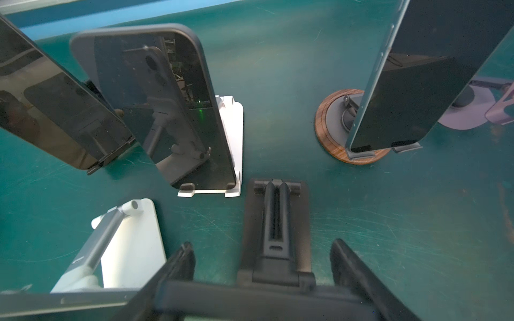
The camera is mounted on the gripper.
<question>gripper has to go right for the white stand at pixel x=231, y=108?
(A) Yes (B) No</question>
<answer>B</answer>
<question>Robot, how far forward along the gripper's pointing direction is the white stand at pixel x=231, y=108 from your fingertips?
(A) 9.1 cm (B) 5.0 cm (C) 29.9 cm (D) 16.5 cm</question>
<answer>D</answer>
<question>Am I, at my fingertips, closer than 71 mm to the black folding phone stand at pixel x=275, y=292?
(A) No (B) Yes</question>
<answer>B</answer>
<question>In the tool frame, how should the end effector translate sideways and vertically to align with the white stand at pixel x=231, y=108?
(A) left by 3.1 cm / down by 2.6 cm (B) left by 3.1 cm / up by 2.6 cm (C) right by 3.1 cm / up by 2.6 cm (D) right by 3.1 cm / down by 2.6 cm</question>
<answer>B</answer>
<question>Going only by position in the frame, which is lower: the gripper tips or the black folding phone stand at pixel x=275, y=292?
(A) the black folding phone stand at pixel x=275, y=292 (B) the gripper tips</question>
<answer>A</answer>
